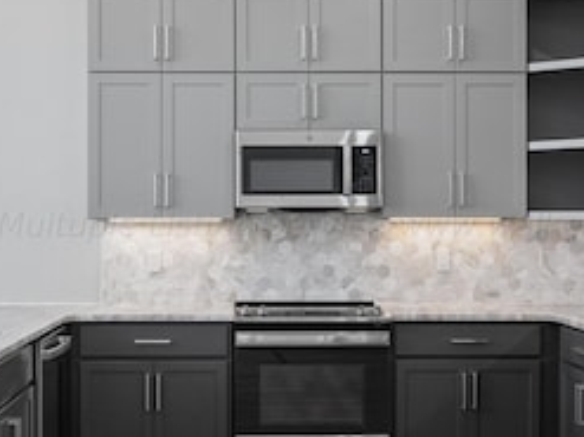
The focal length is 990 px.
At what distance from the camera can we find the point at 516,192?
508 centimetres

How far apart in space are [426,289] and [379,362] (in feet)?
2.59

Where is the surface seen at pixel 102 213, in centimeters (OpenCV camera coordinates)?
(-96, -2, 498)

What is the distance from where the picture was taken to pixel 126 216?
4988 mm

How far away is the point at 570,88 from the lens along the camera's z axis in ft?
17.5

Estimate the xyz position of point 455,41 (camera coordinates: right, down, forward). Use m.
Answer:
(0.83, -0.90, 5.07)

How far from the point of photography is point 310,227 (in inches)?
211

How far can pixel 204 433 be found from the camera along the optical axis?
15.5 ft

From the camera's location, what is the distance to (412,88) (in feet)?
16.6

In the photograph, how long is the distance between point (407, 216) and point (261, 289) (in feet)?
2.96

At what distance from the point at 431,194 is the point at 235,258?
1.11 meters

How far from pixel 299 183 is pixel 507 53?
1.26 m

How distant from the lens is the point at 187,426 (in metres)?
4.73

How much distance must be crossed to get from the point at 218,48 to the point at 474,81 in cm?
132

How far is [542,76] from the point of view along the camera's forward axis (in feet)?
17.5

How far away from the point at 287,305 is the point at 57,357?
1240 millimetres

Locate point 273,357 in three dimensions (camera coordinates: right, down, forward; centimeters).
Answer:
(-9, 67, 472)

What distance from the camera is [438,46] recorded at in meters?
5.07
